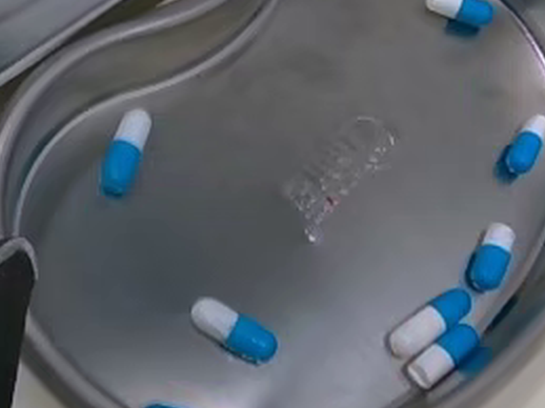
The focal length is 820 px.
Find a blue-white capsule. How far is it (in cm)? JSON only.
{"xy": [217, 322], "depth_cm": 18.3}
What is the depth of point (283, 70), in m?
0.21
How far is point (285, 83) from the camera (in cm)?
21.2
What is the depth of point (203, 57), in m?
0.21
